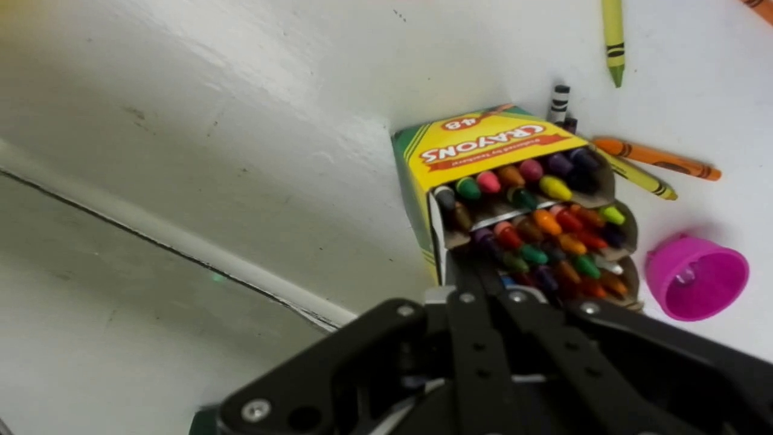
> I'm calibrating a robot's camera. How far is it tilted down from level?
63°
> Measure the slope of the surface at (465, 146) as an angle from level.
88°
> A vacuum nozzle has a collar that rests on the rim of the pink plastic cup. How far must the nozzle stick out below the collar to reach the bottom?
2.5 centimetres
